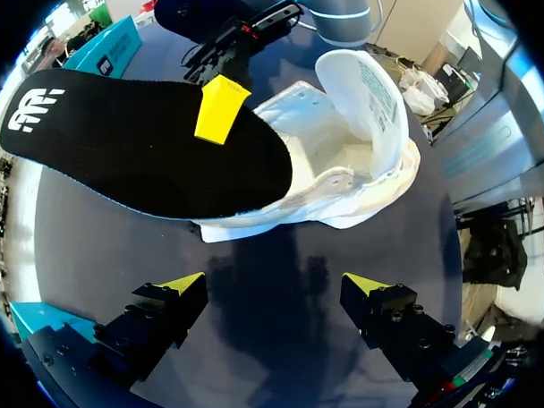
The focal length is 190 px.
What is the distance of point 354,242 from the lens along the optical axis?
0.207 meters

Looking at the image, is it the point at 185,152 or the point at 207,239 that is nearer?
the point at 185,152

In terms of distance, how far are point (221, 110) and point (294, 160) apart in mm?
111

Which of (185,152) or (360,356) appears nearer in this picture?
(185,152)

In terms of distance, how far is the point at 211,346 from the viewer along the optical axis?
0.168 metres

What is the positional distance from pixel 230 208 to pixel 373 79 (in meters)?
0.109

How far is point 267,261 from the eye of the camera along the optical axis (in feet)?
0.651

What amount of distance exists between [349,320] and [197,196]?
21.4 cm

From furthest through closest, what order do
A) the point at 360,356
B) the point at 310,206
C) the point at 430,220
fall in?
the point at 430,220 → the point at 360,356 → the point at 310,206

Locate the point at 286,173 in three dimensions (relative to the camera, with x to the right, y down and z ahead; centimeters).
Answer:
(1.2, -2.5, 15.2)

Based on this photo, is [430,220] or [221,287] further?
[430,220]

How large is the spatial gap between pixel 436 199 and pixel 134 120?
1.244 ft

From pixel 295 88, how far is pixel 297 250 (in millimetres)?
160

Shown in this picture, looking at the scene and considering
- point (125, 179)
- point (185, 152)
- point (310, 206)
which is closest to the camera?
point (125, 179)

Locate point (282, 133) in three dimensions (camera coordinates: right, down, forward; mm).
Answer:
(10, -66, 169)

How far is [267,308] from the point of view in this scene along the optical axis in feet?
0.607

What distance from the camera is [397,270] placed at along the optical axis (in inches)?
7.82

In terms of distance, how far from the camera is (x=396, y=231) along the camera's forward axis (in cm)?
21.2

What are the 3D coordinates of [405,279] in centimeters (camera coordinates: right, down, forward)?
(18.2, 10.3, 19.6)

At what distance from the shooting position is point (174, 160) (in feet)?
0.294

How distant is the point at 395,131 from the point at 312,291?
0.179 metres

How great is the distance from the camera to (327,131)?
0.520ft

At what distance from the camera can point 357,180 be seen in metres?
0.112
